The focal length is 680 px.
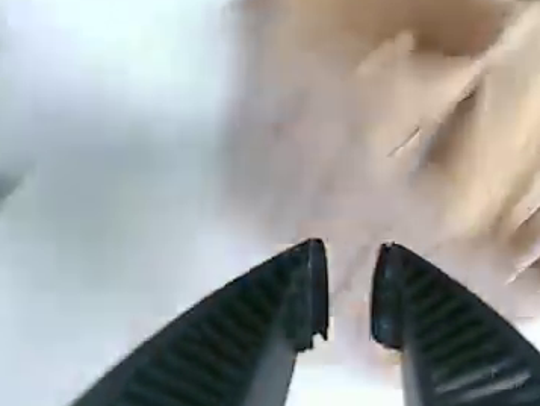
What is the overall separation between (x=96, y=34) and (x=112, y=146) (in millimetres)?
76

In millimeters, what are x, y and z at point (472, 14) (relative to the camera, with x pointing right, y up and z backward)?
(69, 65, -225)

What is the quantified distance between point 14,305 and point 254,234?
111mm

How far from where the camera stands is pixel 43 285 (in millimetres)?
331

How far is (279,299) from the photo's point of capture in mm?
115

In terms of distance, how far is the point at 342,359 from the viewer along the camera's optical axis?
0.333 metres

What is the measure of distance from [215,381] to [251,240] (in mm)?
259

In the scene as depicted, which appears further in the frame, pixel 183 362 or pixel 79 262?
pixel 79 262

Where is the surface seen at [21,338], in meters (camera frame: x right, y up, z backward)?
(-0.106, -0.058, -0.320)

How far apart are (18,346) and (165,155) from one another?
0.112 m

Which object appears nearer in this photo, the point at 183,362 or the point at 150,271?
the point at 183,362

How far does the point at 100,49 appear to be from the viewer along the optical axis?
395mm

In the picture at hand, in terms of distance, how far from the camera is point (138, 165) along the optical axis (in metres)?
0.364

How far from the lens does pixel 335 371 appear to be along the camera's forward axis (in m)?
0.329

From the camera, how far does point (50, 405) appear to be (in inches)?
12.23

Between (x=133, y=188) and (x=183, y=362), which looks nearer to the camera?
(x=183, y=362)

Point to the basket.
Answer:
(362, 132)

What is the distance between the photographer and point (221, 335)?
0.347 feet
